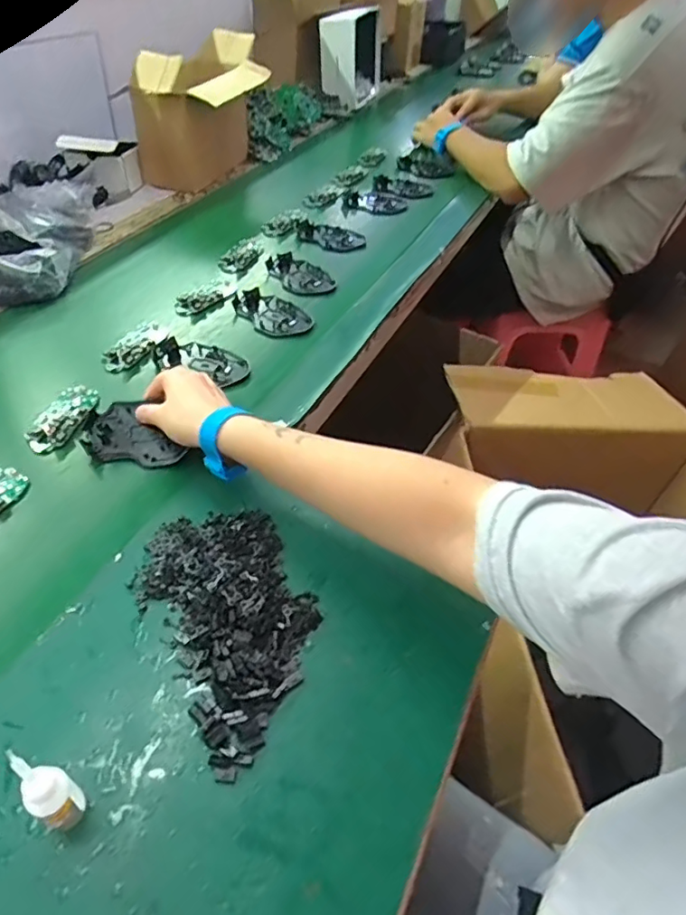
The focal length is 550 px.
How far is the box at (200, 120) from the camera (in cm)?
104.0
